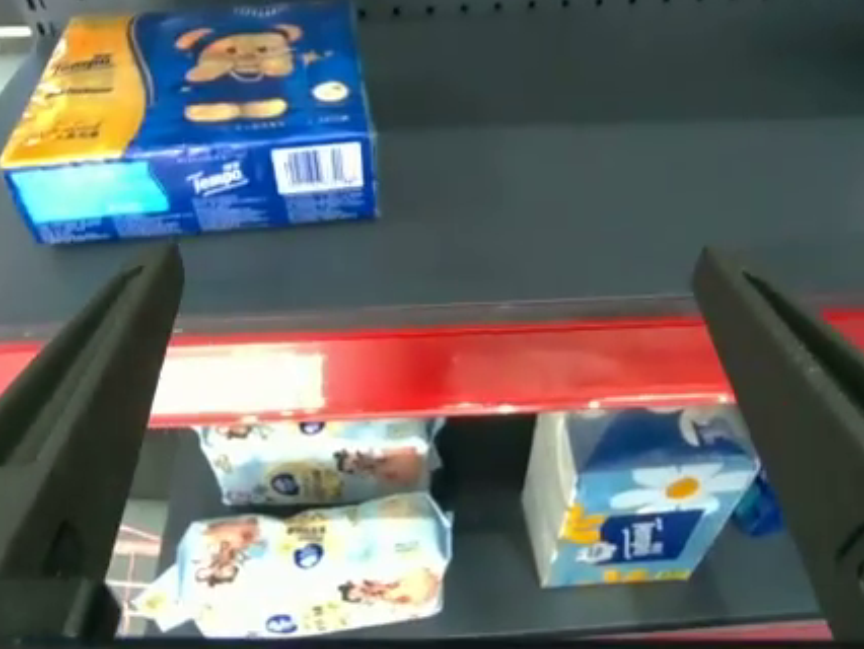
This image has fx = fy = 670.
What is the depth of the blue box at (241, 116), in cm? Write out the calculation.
Real span ~ 15.7 cm
Edge pixels: (12, 134), (366, 107)
Apparent span = sqrt((366 - 12)**2 + (134 - 107)**2) = 355 px
Distance = focal length * real span / apparent span = 670 * 15.7 / 355 = 29.6 cm
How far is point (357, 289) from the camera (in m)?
0.28
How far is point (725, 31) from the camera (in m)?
0.45
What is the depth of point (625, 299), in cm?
27.1
